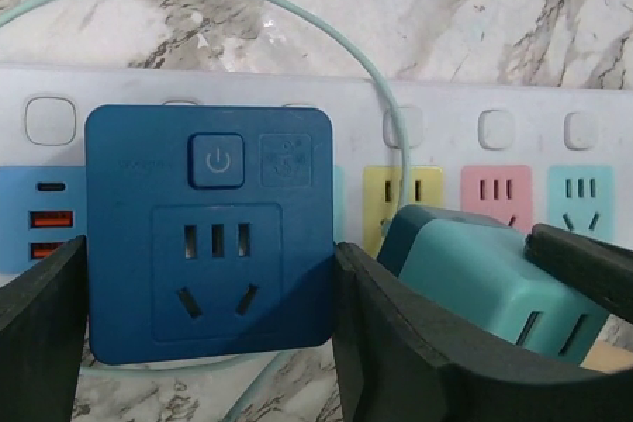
Question: Suppose the socket at pixel [495, 192] gets towed away from the dark blue cube adapter at pixel [211, 248]. Which side of the socket at pixel [495, 192] is at the back, right or left? Format: JSON
Answer: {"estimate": "left"}

Question: If a grasp were aimed at the exact centre of this view, on which side of the gripper would the socket at pixel [495, 192] be, left or right? Format: JSON
Answer: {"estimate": "right"}

